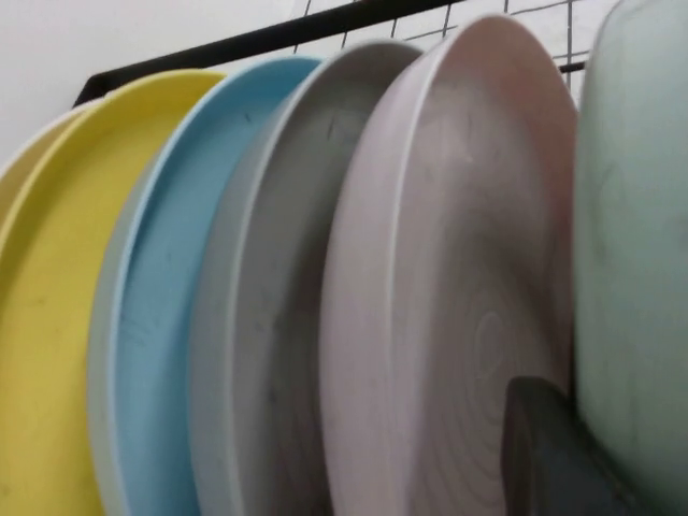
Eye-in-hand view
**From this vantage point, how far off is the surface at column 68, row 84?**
About 36.4 cm.

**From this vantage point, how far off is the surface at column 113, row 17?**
About 39.8 cm.

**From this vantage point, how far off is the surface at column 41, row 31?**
About 35.3 cm.

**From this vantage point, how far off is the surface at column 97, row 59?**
About 38.5 cm.

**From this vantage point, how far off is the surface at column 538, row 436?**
About 9.0 cm.

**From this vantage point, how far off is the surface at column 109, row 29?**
About 39.3 cm.

